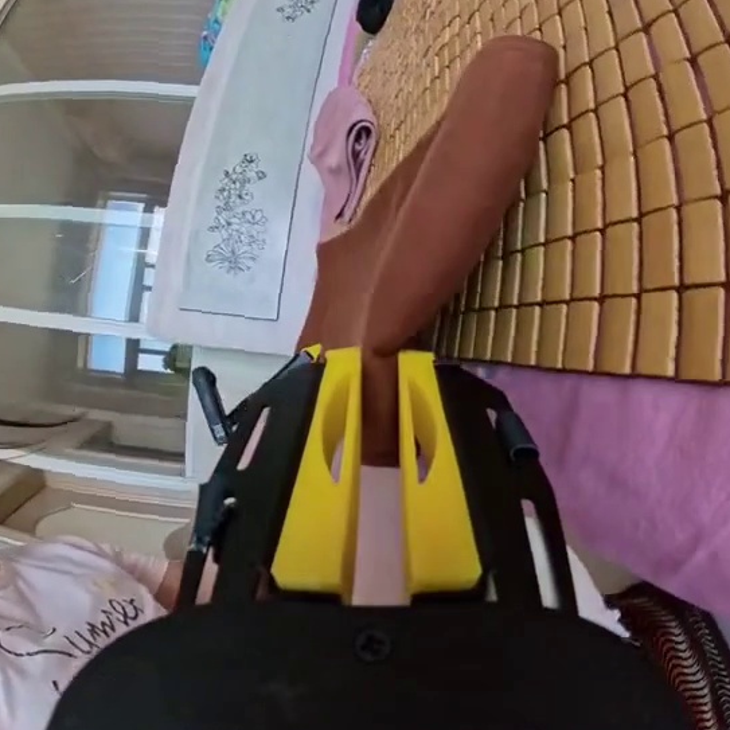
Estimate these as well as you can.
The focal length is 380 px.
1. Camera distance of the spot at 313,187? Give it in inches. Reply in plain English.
Maybe 47.5 inches.
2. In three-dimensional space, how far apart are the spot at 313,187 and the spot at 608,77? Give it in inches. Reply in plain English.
The distance is about 46.6 inches.
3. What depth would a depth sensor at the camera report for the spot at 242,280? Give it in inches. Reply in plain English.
Approximately 47.5 inches.
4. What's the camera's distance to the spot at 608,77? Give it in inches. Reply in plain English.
Looks like 6.2 inches.
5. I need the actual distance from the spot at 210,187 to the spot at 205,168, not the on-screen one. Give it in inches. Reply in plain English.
~2.9 inches
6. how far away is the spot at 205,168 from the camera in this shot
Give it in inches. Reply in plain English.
Depth: 44.0 inches.
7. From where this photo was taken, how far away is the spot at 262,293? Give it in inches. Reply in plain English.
48.2 inches or so.
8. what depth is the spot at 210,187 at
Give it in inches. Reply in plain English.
Around 44.7 inches.
